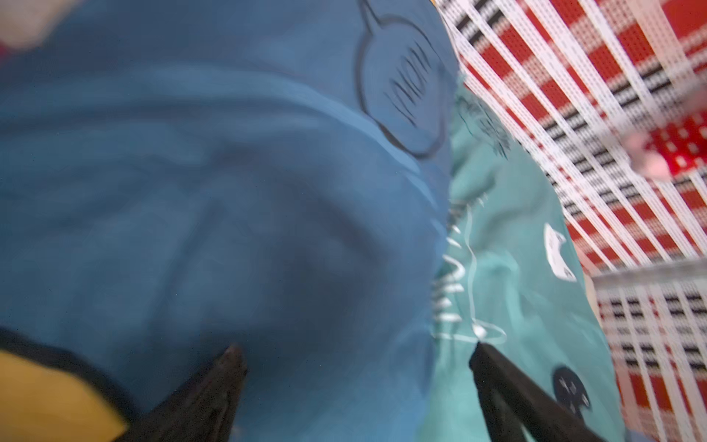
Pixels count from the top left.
If you measured from the camera, would the spot at pixel <581, 160> or the teal pillowcase at pixel <516, 267> be closer? Answer in a sentence.
It's the teal pillowcase at pixel <516, 267>.
Please determine how far apart the teal pillowcase at pixel <516, 267> and the spot at pixel <311, 52> are. Answer in millimeters. Answer in a sentence.
They're about 301 mm apart.
what is distance of the spot at pixel <67, 17> to the camera
Answer in millimeters. Tell me briefly.
Somewhere near 97 mm.
Of the spot at pixel <613, 210> and the spot at pixel <311, 52>, which has the smaller depth? Tell me briefly.
Looks like the spot at pixel <311, 52>.
Give the depth of the spot at pixel <287, 52> relative to the camera. Answer in millimeters. Tell me briefly.
Close to 135 mm.
What's the depth to the spot at pixel <255, 415>, in millimeters? Tell me briefly.
Looks like 100 mm.
Is the spot at pixel <493, 68> less than 180 mm away from where the picture was taken? (yes/no)
no
